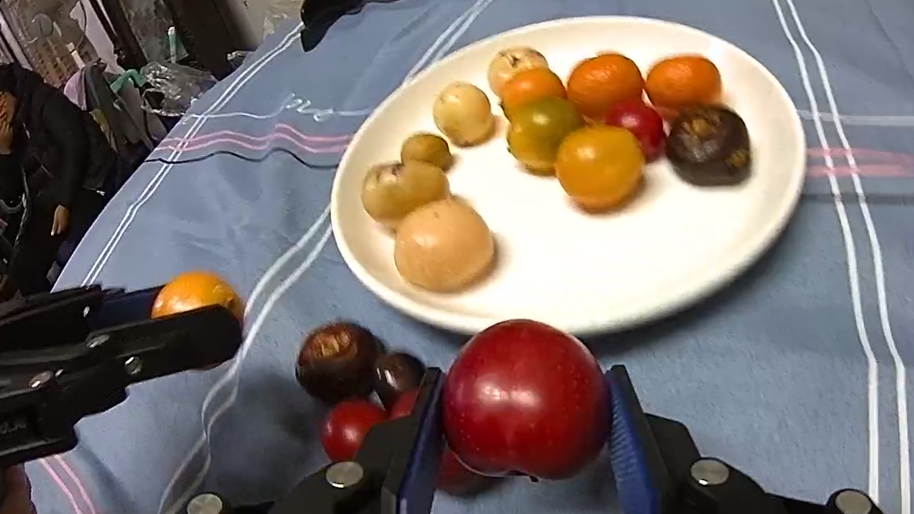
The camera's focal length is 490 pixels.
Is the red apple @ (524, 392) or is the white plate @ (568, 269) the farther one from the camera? Of the red apple @ (524, 392) and the white plate @ (568, 269), the one farther from the camera is the white plate.
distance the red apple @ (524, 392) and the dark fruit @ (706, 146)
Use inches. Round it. The red apple @ (524, 392) and the dark fruit @ (706, 146) are 7 inches apart.
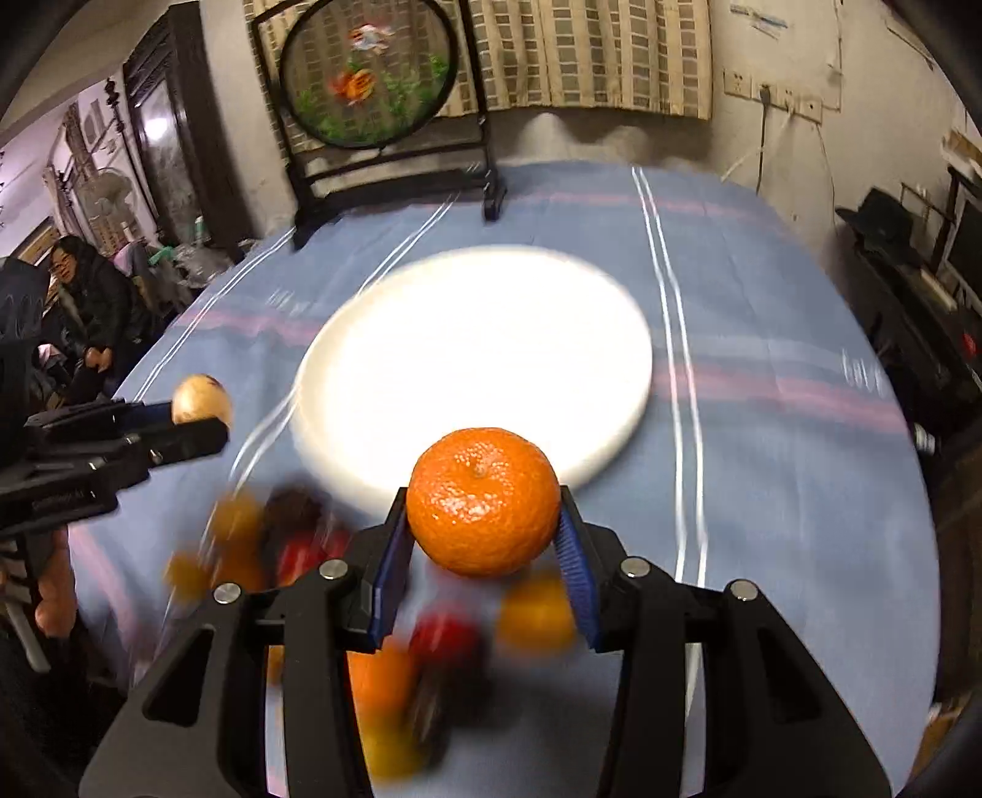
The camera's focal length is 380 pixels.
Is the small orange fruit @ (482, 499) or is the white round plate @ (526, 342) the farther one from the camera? Of the small orange fruit @ (482, 499) and the white round plate @ (526, 342), the one farther from the camera is the white round plate.
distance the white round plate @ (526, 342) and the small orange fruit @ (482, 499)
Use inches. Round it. The white round plate @ (526, 342) and the small orange fruit @ (482, 499) are 8 inches apart.
